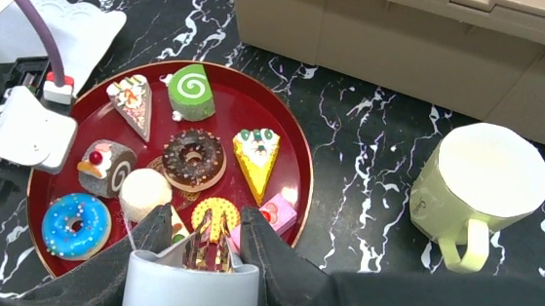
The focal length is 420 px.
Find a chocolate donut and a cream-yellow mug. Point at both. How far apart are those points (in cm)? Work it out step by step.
Chocolate donut: pixel (193, 151), depth ≈ 45.6 cm
Cream-yellow mug: pixel (480, 186), depth ≈ 32.6 cm
Offset across the image ≈ 23.5 cm
Depth offset = 45.6 - 32.6 = 13.0 cm
Straight-line distance = √(offset across the image² + depth offset²) = √(23.5² + 13.0²) = 26.9 cm
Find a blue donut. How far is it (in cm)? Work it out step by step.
Position in the image: (72, 244)
Edge pixels: (42, 227), (110, 227)
Apparent span = 110 - 42 = 68 px
True span ≈ 6.8 cm
Depth = focal length · true span / apparent span = 420 · 6.8 / 68 = 42.0 cm
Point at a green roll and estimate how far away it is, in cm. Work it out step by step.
Position in the image: (190, 89)
Edge pixels: (182, 68), (198, 120)
Apparent span = √((198 - 182)² + (120 - 68)²) = 54 px
True span ≈ 6.4 cm
Depth = focal length · true span / apparent span = 420 · 6.4 / 54 = 49.8 cm
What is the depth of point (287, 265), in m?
0.091
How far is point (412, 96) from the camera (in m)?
0.499
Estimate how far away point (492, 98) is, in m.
0.431
